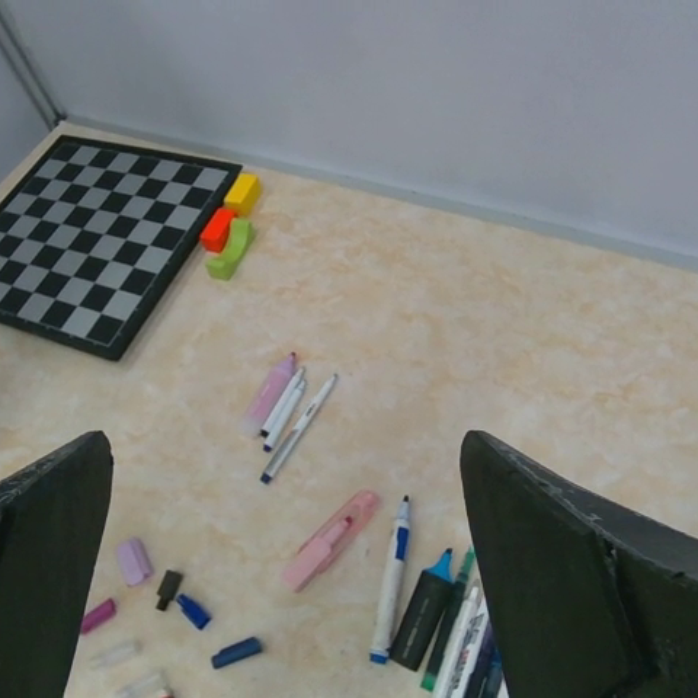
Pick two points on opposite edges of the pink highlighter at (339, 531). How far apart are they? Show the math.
Physical size: about 11.1 cm
Opposite edges: (287, 585), (377, 494)
Apparent size = sqrt((377 - 287)^2 + (585 - 494)^2) = 128 px
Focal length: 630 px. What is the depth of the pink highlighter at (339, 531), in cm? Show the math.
Depth = focal length * physical size / apparent size = 630 * 11.1 / 128 = 54.6 cm
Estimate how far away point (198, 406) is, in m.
0.656
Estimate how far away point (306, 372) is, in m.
0.656
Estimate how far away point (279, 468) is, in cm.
60.2
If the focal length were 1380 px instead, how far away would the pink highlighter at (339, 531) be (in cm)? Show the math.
Depth = focal length * physical size / apparent size = 1380 * 11.1 / 128 = 119.7 cm
